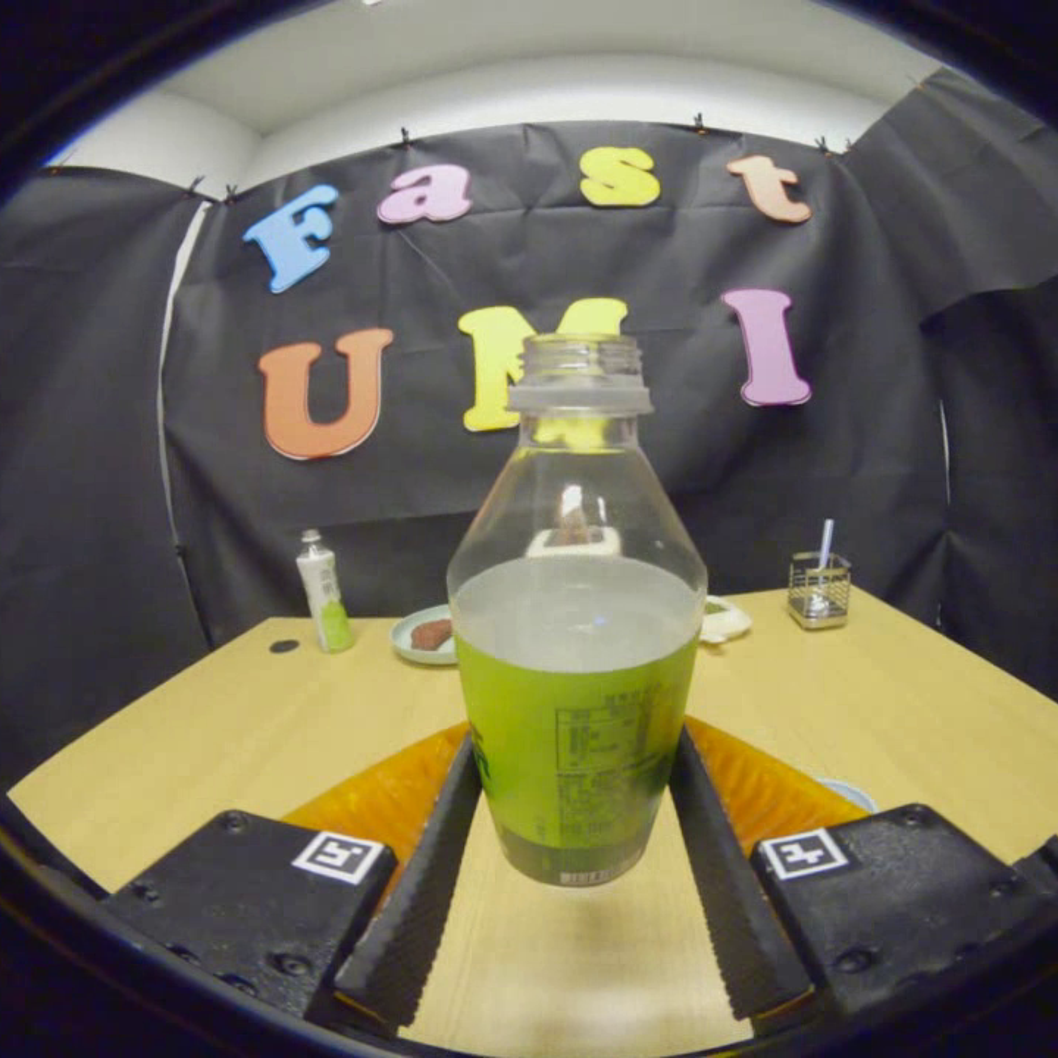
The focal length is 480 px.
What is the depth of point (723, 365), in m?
0.825
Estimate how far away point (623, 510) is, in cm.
10.1
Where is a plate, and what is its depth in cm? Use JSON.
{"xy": [438, 656], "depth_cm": 56.8}
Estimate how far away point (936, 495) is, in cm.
86.2
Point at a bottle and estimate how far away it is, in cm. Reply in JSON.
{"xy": [575, 570], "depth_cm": 9.6}
